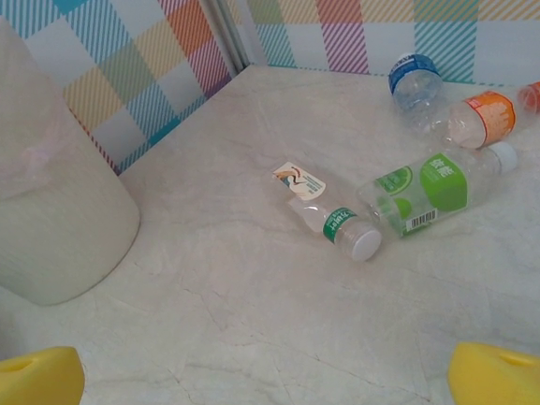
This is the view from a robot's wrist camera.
Input: what depth is the bin at <48, 215> at
Report lengths in meters. Reply in plain English.
Output: Roughly 0.427 metres from the viewpoint.
Input: Do we move right or left to line up with the bin at <48, 215>? Reply in plain English.
Output: Confirmed: left.
